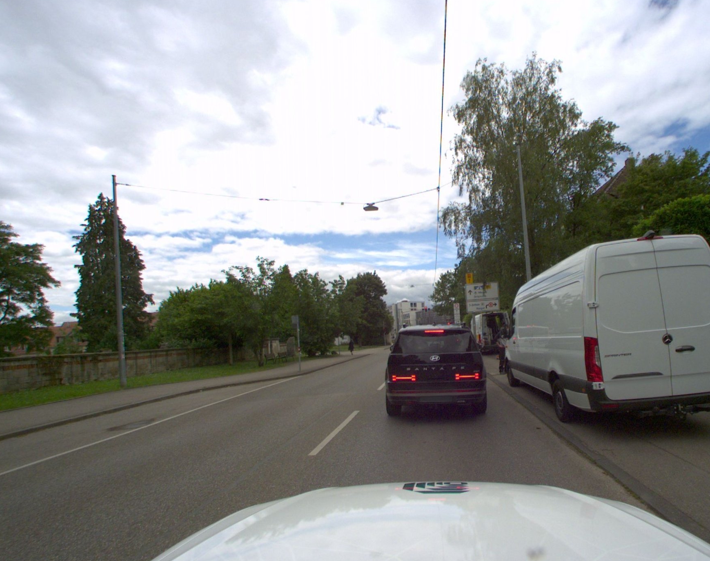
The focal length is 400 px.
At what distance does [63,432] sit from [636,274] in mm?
11270

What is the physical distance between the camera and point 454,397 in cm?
631

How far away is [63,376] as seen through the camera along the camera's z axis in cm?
1869

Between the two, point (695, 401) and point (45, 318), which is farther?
point (45, 318)

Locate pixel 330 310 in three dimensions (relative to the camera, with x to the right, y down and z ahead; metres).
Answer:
(-1.80, 2.58, 34.79)

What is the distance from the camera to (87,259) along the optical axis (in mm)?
51954

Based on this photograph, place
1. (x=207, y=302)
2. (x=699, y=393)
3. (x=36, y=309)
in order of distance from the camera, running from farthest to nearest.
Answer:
(x=36, y=309) > (x=207, y=302) > (x=699, y=393)

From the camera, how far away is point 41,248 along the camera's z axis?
49.2 metres

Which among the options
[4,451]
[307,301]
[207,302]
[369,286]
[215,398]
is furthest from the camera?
[369,286]

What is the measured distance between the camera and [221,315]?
2908cm

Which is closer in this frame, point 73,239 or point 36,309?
point 36,309

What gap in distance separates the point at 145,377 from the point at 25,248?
3567 cm

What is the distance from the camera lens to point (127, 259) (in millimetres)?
54707

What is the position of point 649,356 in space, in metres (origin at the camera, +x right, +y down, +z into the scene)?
(3.68, 0.91, 4.30)

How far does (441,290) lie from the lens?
206ft

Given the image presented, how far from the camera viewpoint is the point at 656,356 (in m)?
4.27

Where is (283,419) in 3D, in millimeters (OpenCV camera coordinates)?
(-1306, 2604, 7599)

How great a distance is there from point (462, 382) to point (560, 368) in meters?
1.61

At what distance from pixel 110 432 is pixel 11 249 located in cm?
4788

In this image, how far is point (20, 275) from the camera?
45594 mm

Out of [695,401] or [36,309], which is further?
[36,309]

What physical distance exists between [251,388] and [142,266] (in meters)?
46.2

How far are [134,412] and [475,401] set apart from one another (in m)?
9.35
